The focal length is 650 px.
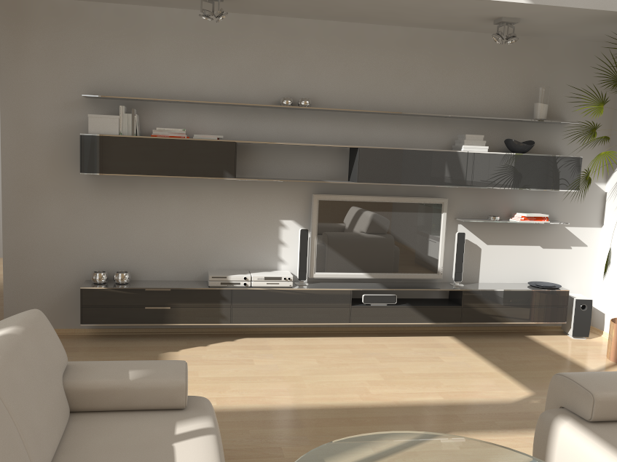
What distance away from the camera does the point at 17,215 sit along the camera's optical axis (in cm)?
519

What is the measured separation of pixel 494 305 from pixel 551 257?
0.85 m

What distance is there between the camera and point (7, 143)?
511cm

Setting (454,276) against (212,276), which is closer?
(212,276)

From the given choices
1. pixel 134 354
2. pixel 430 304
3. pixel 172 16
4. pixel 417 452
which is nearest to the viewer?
pixel 417 452

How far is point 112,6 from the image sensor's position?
5137 mm

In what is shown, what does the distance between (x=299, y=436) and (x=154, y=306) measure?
2.05 m

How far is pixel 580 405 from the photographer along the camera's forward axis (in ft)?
9.75

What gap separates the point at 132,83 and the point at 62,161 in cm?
85

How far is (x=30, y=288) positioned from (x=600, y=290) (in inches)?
202

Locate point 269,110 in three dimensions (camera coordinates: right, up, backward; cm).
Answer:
(-33, 101, -547)

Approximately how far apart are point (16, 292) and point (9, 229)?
20.7 inches

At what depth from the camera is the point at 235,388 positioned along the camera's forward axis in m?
4.31

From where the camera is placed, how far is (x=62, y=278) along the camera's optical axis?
209 inches

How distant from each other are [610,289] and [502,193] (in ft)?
4.45

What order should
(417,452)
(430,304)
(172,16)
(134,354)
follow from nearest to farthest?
(417,452), (134,354), (172,16), (430,304)

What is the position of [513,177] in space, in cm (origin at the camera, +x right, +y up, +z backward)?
(178, 46, -563)

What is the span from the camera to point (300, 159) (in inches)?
219

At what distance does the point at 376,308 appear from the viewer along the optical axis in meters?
5.54

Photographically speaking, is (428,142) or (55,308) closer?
(55,308)

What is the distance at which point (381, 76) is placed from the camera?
18.4 feet

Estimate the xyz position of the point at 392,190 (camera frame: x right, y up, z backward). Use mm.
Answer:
(743, 362, -5750)

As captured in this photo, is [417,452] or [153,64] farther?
[153,64]
